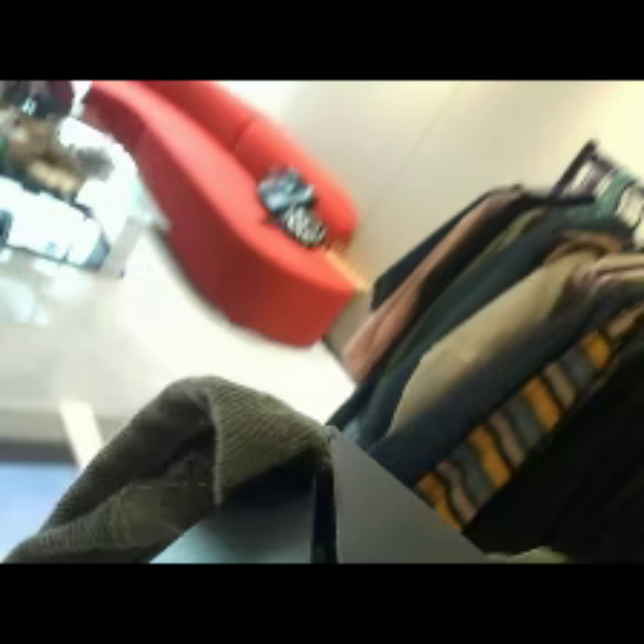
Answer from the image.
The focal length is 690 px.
### From the viewpoint of this shot, is the spot at (576, 168) under 80cm away? Write 1 for yes and 0 for no.
0

### Along the viewing direction, how far away is the spot at (510, 274) in centimeters? No need to be exact.
131cm

### Give me the range from the camera to the spot at (562, 521). (Unit: centimeters) No need to be exact.
128cm

### The spot at (156, 145) closer than the spot at (576, 507)? Write 1 for yes and 0 for no.
0

### distance from camera to the spot at (599, 248) in centimeters? No need to be exact.
131cm

### Now find how far the spot at (562, 521) is from the spot at (510, 274). (Unit: centimeters) No need to be exact.
47cm

### How far back from the lens is the spot at (507, 150) in centimeters? No need to be exact.
274cm

### Judging from the image, how far is the spot at (156, 145) from the spot at (599, 248) in centimeters? No need to be exact.
237cm

